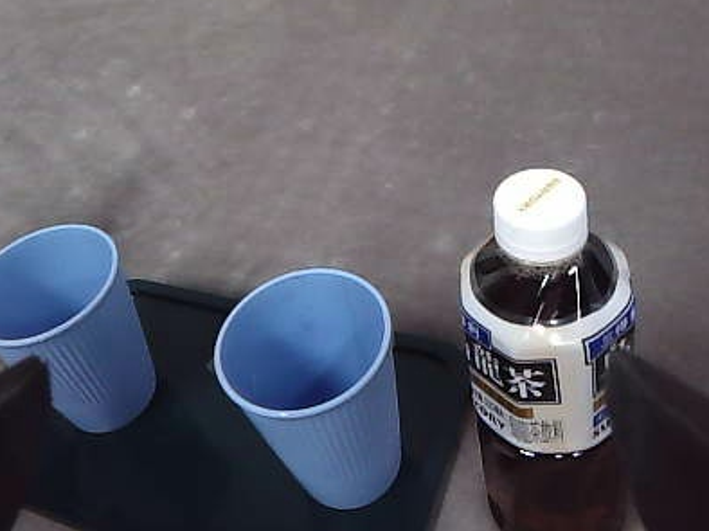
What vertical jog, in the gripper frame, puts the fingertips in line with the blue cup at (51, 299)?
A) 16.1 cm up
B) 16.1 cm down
B
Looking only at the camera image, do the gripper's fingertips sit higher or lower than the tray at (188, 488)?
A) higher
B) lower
A
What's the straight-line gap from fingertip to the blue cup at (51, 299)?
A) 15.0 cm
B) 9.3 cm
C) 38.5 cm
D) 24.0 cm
C
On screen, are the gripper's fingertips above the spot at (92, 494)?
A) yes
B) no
A
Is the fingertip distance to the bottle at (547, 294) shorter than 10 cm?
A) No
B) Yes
A
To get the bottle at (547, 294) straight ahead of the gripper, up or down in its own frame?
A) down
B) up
A
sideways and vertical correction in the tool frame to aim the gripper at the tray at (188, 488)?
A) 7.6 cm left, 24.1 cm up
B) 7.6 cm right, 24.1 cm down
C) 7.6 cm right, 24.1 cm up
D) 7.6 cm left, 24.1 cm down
D
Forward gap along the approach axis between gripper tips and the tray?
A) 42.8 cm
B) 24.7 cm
B
